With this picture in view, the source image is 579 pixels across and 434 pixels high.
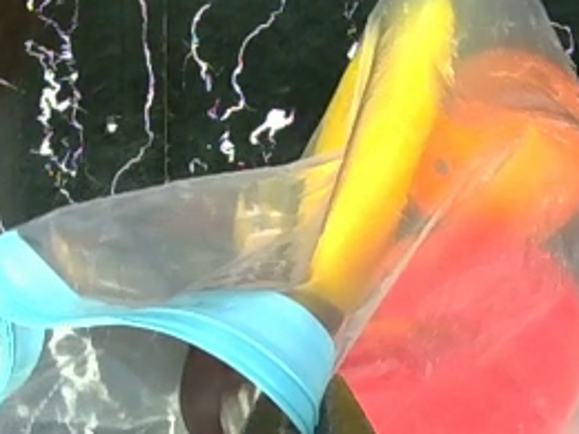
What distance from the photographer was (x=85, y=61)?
434mm

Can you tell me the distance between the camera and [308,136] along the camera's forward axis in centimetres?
40.4

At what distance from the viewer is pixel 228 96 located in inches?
16.35

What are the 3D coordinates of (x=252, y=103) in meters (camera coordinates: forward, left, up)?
(0.412, 0.017, 0.052)

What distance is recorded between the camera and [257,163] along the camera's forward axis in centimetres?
41.0

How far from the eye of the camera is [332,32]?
403 millimetres

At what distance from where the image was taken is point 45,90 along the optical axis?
0.440 meters

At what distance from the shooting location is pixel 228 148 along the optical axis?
16.33 inches

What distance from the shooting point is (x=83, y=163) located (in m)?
0.434

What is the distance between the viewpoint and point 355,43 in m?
0.400

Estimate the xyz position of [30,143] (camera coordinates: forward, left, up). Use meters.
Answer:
(0.441, 0.129, 0.036)

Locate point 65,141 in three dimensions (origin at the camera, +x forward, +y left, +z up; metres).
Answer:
(0.437, 0.110, 0.037)
